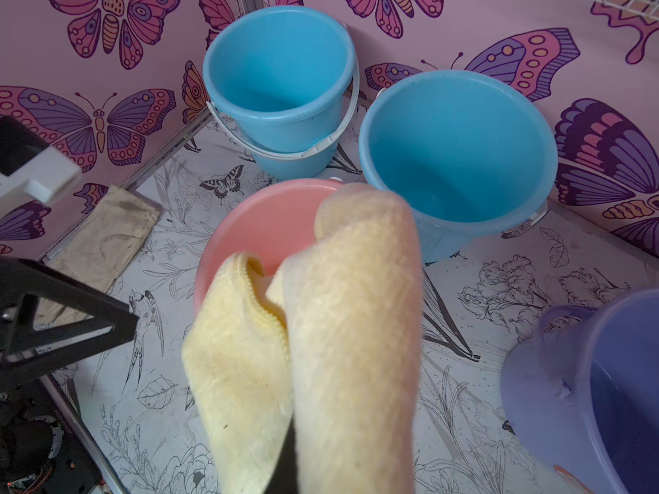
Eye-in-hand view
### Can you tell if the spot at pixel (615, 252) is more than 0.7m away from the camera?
no

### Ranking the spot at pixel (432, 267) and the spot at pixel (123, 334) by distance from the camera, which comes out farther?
the spot at pixel (432, 267)

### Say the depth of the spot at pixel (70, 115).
0.458m

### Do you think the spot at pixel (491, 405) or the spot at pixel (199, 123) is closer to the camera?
the spot at pixel (491, 405)

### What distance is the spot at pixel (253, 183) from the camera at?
0.535m

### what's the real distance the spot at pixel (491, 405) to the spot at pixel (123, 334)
0.441m

